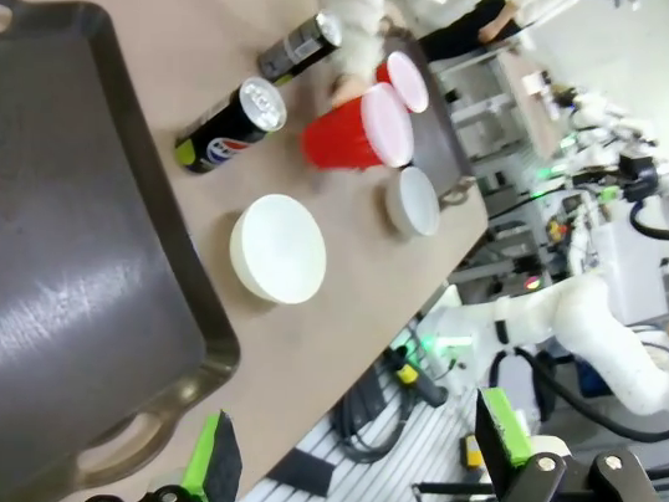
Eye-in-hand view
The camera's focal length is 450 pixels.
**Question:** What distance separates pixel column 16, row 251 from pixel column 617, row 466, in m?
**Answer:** approximately 0.361 m

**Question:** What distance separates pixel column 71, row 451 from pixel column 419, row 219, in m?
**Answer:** approximately 0.592 m

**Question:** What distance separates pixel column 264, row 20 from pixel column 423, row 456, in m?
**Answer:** approximately 0.925 m

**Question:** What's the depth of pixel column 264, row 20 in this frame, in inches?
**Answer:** approximately 24.5 in

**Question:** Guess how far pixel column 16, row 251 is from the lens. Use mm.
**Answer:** approximately 276 mm

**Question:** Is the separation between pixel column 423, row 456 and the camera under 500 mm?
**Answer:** no

